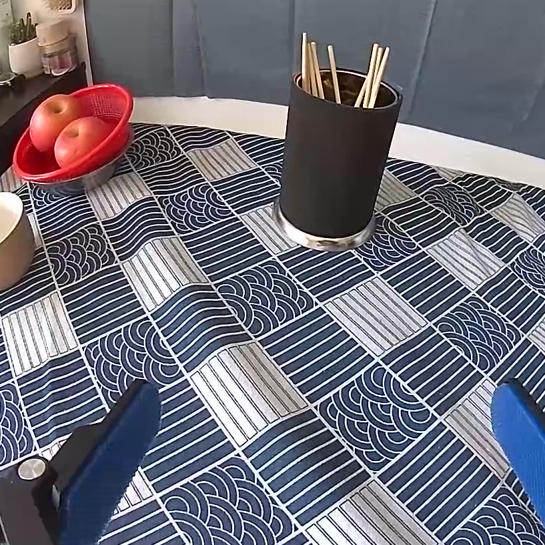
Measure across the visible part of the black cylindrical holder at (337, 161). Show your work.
Physical size ~ 9.9 cm
Edge pixels: (283, 156), (383, 169)
Apparent size = sqrt((383 - 283)**2 + (169 - 156)**2) = 101 px
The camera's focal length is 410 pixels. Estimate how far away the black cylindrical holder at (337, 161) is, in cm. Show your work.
Distance = focal length * physical size / apparent size = 410 * 9.9 / 101 = 40.2 cm
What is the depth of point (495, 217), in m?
0.53
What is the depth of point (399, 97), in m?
0.36
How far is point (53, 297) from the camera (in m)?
0.35
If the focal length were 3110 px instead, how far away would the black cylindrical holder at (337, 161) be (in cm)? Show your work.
Distance = focal length * physical size / apparent size = 3110 * 9.9 / 101 = 304.8 cm
